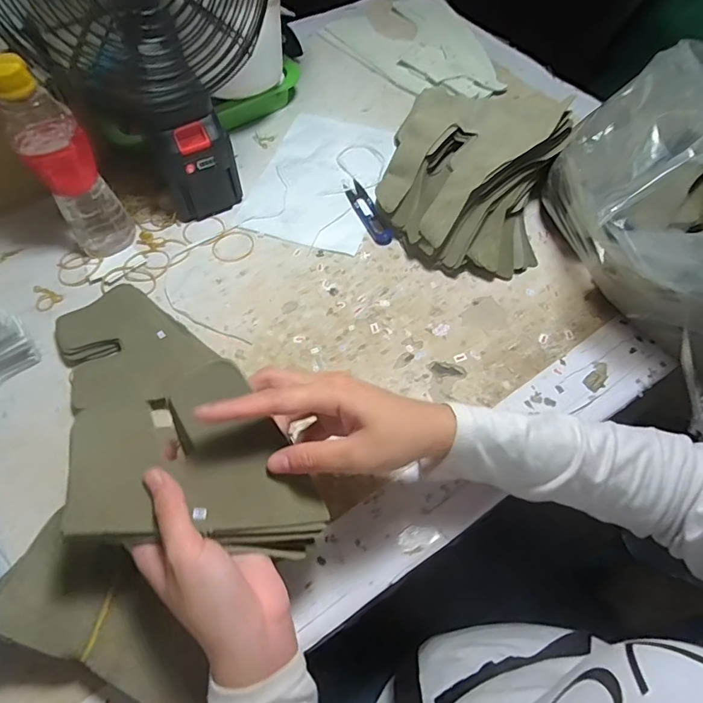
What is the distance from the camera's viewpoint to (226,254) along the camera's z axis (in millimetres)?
503

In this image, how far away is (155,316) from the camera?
0.446 meters

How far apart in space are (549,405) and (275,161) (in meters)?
0.421

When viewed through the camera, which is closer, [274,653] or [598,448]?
[274,653]

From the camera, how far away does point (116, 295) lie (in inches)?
17.93

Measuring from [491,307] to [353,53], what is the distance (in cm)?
47.4

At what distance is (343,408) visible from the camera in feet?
0.916

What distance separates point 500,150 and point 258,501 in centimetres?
38.5

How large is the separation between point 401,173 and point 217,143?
187 millimetres

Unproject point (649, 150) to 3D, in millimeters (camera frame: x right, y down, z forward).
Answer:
(235, -159, 370)

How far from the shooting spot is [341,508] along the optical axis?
367mm

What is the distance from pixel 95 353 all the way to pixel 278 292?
0.179 m

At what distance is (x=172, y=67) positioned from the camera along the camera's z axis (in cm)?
42.7

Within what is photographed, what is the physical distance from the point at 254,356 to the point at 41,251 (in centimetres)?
27.6

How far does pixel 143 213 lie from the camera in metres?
0.536

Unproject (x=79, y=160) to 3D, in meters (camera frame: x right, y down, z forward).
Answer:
(-0.243, -0.171, 0.419)

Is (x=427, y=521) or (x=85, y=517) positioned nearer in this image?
(x=85, y=517)

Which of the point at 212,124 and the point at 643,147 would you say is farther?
the point at 212,124

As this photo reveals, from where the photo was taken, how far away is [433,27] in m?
0.703

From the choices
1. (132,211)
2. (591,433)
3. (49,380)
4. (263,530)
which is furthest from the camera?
(132,211)

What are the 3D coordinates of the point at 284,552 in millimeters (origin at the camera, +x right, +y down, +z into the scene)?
(-42, 127, 296)

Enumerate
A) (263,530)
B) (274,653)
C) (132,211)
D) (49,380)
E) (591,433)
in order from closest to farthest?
1. (274,653)
2. (263,530)
3. (591,433)
4. (49,380)
5. (132,211)

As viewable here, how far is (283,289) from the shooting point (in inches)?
18.88
